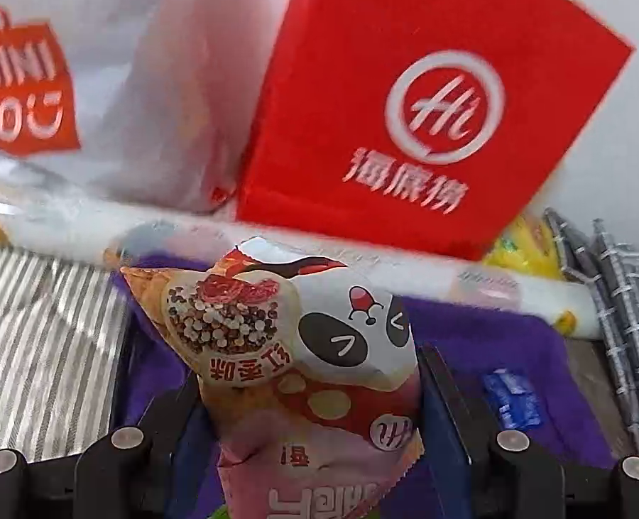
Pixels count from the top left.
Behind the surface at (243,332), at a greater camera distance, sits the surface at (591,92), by 18 cm.
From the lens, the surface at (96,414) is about 20 cm away.
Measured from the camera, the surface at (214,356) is 9 cm away.
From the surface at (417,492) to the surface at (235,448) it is 19 cm.
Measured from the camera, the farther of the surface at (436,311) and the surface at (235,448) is the surface at (436,311).
